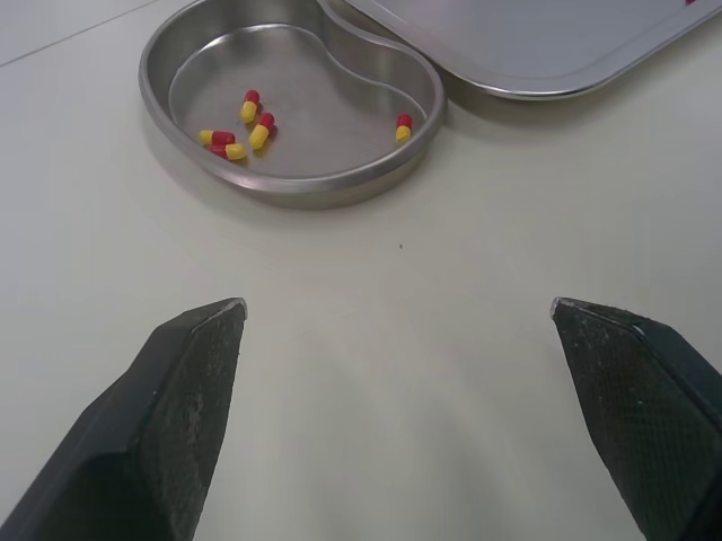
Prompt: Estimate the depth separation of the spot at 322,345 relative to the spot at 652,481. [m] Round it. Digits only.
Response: 0.10

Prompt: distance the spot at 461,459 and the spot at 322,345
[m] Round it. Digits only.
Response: 0.06

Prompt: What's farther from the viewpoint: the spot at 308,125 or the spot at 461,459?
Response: spot at 308,125

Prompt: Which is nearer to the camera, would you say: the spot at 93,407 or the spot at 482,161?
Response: spot at 93,407

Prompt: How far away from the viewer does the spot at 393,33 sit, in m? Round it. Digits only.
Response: 0.23

